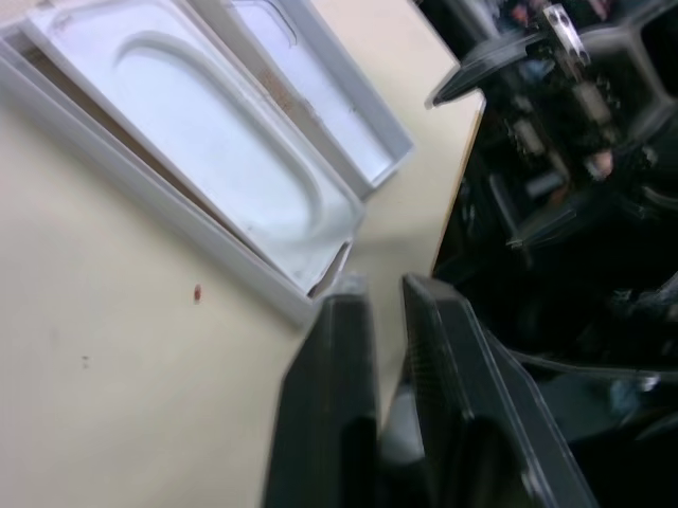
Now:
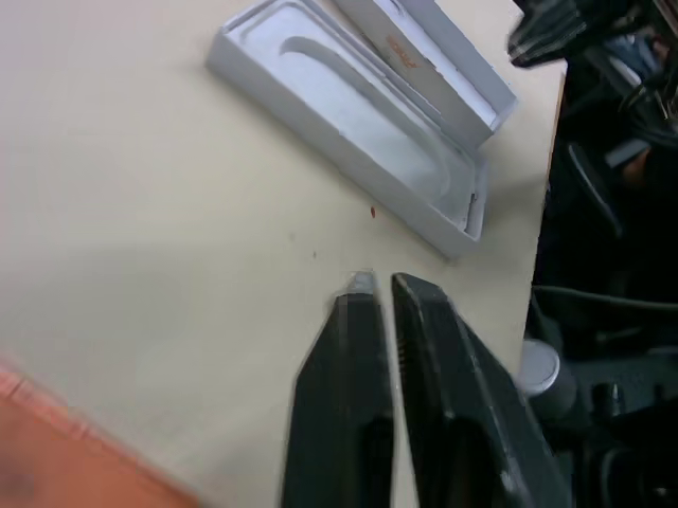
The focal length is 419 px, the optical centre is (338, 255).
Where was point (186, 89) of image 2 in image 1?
out of view
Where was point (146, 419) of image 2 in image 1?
out of view
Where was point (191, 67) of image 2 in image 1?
out of view
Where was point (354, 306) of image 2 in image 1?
on the gripper
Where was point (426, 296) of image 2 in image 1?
on the gripper
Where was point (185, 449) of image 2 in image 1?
out of view
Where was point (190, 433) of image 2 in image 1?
out of view
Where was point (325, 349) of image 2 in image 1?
on the gripper
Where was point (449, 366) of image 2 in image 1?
on the gripper
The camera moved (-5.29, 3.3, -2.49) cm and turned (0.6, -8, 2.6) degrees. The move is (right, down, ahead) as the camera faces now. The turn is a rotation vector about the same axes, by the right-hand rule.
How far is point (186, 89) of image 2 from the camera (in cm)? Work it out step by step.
In image 1: out of view, so can't triangulate
Estimated depth ≈ 19.0 cm
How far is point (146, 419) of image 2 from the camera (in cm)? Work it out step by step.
In image 1: out of view, so can't triangulate
Estimated depth ≈ 12.5 cm
